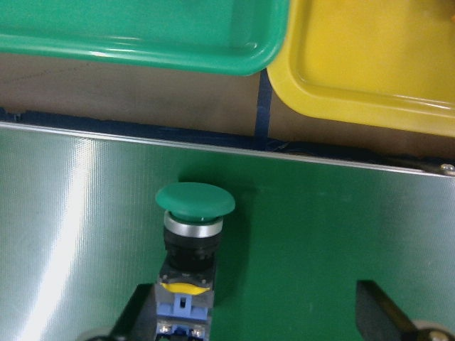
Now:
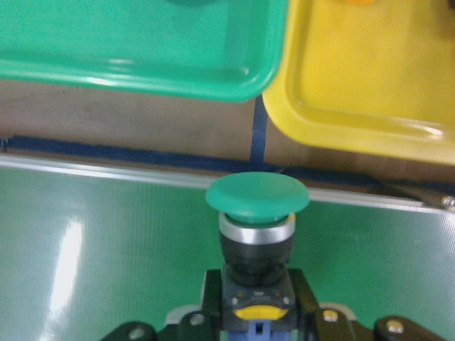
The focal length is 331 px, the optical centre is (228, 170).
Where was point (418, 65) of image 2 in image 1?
[417, 43]
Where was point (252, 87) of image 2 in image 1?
[257, 61]
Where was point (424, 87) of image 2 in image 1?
[424, 65]
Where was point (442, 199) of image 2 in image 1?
[441, 166]
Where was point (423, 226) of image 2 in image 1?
[422, 191]
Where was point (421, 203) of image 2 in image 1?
[419, 170]
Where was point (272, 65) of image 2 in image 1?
[277, 39]
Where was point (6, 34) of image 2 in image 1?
[21, 12]
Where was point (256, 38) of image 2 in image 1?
[261, 14]
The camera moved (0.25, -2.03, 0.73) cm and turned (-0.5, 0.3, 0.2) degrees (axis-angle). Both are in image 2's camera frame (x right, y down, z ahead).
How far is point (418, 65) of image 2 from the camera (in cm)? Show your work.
Same point in image 1: (417, 43)
Lens distortion: small
Corrected for the turn = (417, 43) rotated by (0.5, -0.3, -0.2) degrees = (415, 39)
Disparity in y = 39 - 65 = -26 px
Pixels from centre = 39 - 170 = -131 px
Depth = (focal length * move down - pixels from centre * move ahead) / disparity = (331 * (-2.03) - (-131) * 0.73) / (-26) = (-671.93 - (-95.63)) / (-26) = -576.3 / (-26) = 22.2 cm
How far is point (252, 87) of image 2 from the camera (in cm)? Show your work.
Same point in image 1: (257, 61)
Lens distortion: small
Corrected for the turn = (257, 61) rotated by (0.5, -0.3, -0.2) degrees = (255, 58)
Disparity in y = 58 - 87 = -29 px
Pixels from centre = 58 - 170 = -112 px
Depth = (focal length * move down - pixels from centre * move ahead) / disparity = (331 * (-2.03) - (-112) * 0.73) / (-29) = (-671.93 - (-81.76)) / (-29) = -590.17 / (-29) = 20.4 cm
